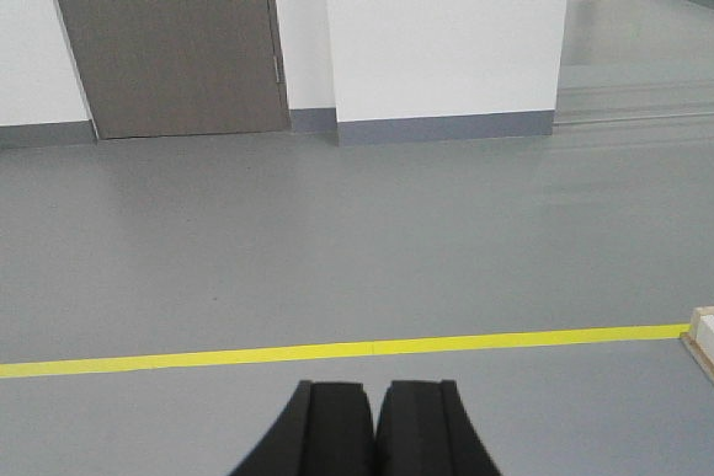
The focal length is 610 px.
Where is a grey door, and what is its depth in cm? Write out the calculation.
Location: (171, 67)
Edge pixels: (79, 70), (282, 61)
Span in the image = sqrt((282 - 79)^2 + (70 - 61)^2) = 203 px
Real span ≈ 92.5 cm
Distance from the camera = focal length * real span / span in the image = 610 * 92.5 / 203 = 278.0 cm
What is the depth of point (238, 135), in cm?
292.9
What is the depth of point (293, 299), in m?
1.735
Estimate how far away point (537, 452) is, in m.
1.225
